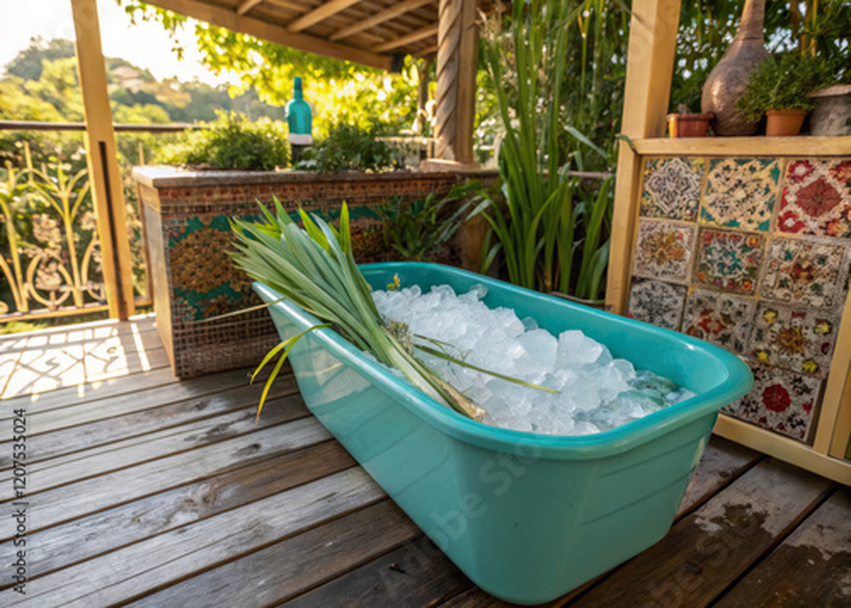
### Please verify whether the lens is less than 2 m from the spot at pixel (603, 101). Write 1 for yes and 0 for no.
0

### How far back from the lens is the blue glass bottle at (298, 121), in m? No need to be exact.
approx. 2.55 m

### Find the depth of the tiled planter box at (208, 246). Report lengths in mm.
approx. 2202 mm

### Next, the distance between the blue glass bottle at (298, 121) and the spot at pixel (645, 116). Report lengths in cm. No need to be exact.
approx. 136 cm

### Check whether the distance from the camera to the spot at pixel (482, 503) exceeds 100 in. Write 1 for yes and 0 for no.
0

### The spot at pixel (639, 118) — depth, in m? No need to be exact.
approx. 1.92 m

